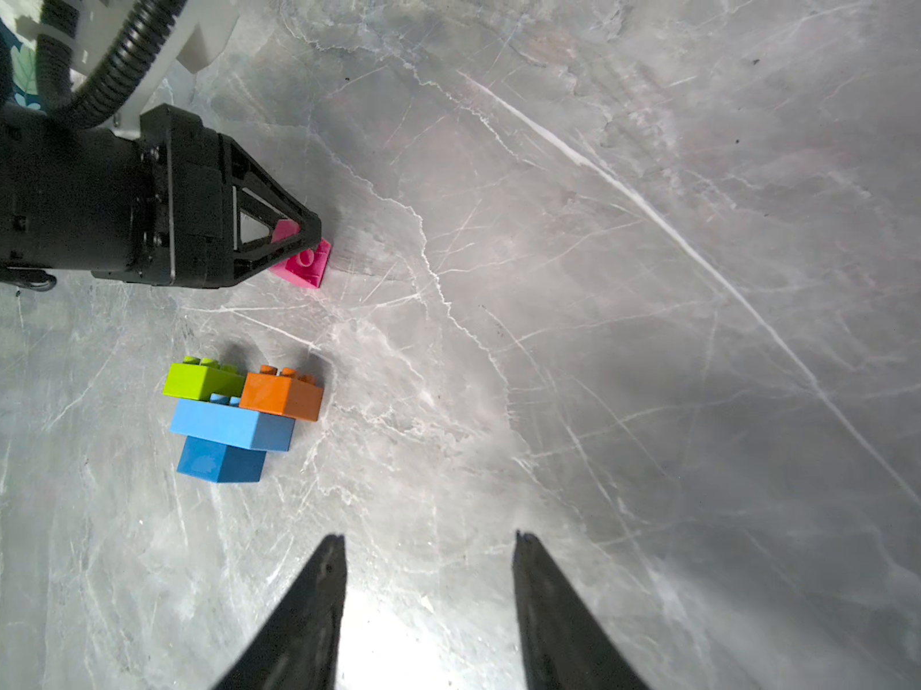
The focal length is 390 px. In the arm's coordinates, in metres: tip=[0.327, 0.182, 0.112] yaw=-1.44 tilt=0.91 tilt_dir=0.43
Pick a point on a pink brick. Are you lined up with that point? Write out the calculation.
Pink brick: pixel (306, 266)
Where the gripper would land, going straight down: (493, 533)
Offset right in the picture ≈ -0.110 m
Offset up in the picture ≈ 0.147 m
Picture right, in the arm's axes = (cos(yaw), sin(yaw)) = (cos(-1.44), sin(-1.44)) = (0.130, -0.991)
Picture up, in the arm's axes = (-sin(yaw), cos(yaw)) = (0.991, 0.130)
Move = offset right * picture right + offset up * picture up = -0.110 * (0.130, -0.991) + 0.147 * (0.991, 0.130) = (0.131, 0.128) m
Goal = tip + move = (0.327, 0.182) + (0.131, 0.128) = (0.458, 0.310) m
Length of the move = sqrt(0.131^2 + 0.128^2) = 0.183 m
Lined up (within 0.02 m)? 0.183 >= 0.02, so no
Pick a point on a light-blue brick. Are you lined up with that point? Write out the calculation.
Light-blue brick: pixel (230, 426)
Where the gripper would land, going straight down: (493, 533)
Offset right in the picture ≈ -0.136 m
Offset up in the picture ≈ 0.047 m
Picture right, in the arm's axes = (cos(yaw), sin(yaw)) = (cos(-1.44), sin(-1.44)) = (0.130, -0.991)
Picture up, in the arm's axes = (-sin(yaw), cos(yaw)) = (0.991, 0.130)
Move = offset right * picture right + offset up * picture up = -0.136 * (0.130, -0.991) + 0.047 * (0.991, 0.130) = (0.029, 0.141) m
Goal = tip + move = (0.327, 0.182) + (0.029, 0.141) = (0.356, 0.323) m
Length of the move = sqrt(0.029^2 + 0.141^2) = 0.144 m
Lined up (within 0.02 m)? 0.144 >= 0.02, so no
